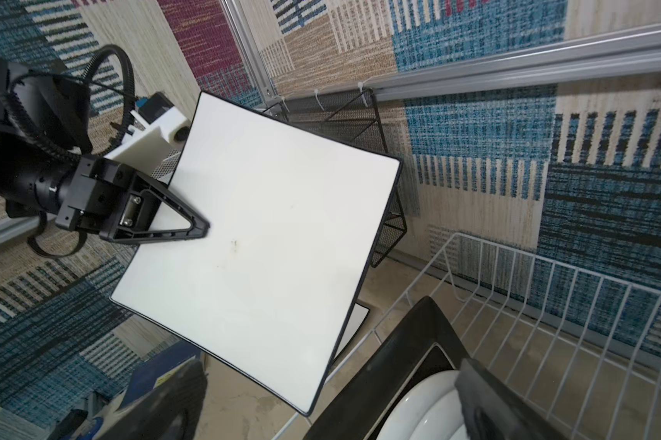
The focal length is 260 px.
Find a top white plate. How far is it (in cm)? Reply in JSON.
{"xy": [255, 288], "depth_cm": 24.6}
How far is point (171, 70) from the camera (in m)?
0.595
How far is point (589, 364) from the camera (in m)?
0.371
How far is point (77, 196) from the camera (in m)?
0.220
